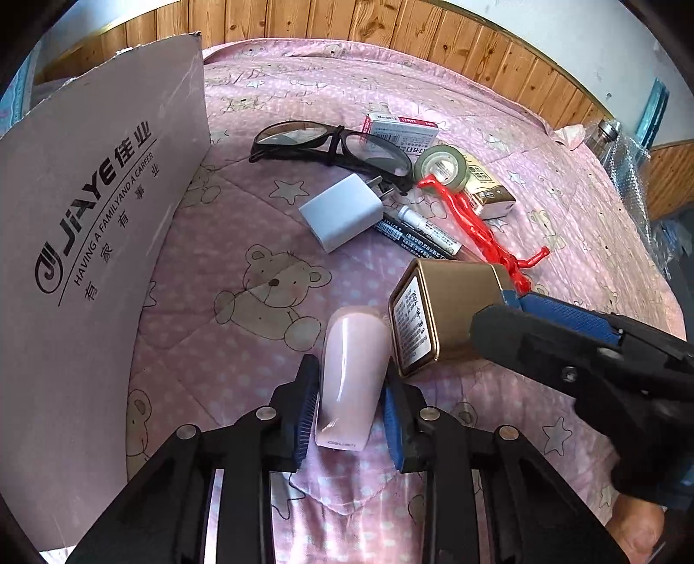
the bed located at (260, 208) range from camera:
6.7 inches.
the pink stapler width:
0.9 inches.
